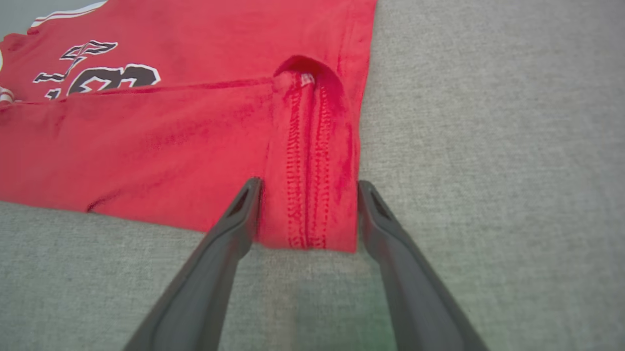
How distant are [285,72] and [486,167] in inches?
4.18

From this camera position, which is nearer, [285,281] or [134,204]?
[285,281]

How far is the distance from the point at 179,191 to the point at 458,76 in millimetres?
157

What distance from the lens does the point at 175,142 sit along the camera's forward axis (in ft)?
0.427

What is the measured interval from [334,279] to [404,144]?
0.068m

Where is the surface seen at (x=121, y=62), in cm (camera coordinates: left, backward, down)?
(14.7, -17.9, -8.6)

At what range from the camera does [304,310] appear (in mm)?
92

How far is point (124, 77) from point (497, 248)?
0.242 m

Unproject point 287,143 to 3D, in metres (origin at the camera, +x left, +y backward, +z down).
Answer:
(0.011, -0.113, -0.014)

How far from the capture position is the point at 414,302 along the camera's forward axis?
61 mm

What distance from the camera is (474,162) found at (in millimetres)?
104

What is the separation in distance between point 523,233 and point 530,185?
21mm

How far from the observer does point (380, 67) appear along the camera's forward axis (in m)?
0.135

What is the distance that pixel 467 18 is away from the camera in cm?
14.3

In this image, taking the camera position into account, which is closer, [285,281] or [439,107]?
[285,281]

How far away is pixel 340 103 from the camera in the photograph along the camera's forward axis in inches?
4.70

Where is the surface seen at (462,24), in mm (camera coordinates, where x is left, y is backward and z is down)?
(-92, -141, -90)

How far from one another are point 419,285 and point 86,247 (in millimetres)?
153

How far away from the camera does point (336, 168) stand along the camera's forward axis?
4.26 inches

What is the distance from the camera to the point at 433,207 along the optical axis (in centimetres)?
9.9

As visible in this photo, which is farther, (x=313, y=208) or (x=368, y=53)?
(x=368, y=53)
